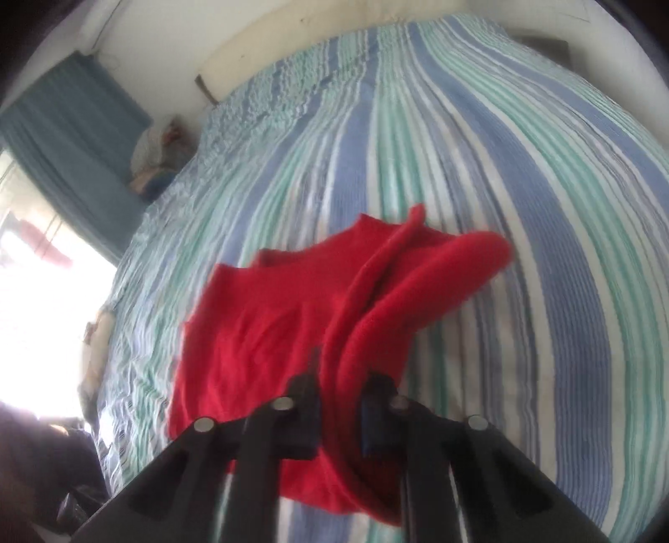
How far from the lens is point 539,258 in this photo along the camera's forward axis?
6.04 inches

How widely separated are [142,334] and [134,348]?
0.142 ft

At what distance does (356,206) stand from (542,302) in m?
0.209

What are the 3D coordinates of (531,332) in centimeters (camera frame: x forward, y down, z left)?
(13.4, 3.1, -12.8)

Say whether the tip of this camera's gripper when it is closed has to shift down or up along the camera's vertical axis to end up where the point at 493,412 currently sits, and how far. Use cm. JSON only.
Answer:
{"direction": "down", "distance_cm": 4.1}

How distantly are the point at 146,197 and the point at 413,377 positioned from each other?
7.181ft

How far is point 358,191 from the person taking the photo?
0.284 meters

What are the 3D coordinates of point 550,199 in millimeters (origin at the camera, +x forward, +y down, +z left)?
(165, -79, -194)

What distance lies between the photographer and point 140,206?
146.8cm

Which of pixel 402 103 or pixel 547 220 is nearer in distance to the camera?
pixel 547 220

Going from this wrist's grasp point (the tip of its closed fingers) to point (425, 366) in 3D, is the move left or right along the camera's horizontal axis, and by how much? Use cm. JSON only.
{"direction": "right", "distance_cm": 5.7}

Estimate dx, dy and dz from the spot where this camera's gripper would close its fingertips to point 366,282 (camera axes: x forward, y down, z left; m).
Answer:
(0.000, -0.038, -0.013)

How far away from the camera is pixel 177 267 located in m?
0.458

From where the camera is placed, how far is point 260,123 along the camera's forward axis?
33.04 inches

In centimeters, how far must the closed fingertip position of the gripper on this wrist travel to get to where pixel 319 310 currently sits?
9.2

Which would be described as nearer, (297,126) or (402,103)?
(402,103)

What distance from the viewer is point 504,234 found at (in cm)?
17.5

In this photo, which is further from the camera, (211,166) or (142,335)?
(211,166)

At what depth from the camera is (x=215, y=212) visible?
0.499 meters

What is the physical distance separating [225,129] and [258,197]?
41.93 inches

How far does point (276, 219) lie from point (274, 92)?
106.1cm

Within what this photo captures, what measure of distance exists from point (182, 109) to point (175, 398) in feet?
7.404

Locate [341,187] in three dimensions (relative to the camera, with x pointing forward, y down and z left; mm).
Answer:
(306, -124, -4)

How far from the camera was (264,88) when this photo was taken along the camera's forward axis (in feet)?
3.235

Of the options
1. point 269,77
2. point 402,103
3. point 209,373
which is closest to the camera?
point 209,373

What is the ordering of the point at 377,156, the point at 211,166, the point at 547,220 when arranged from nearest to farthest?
1. the point at 547,220
2. the point at 377,156
3. the point at 211,166

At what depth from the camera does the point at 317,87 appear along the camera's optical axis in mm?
783
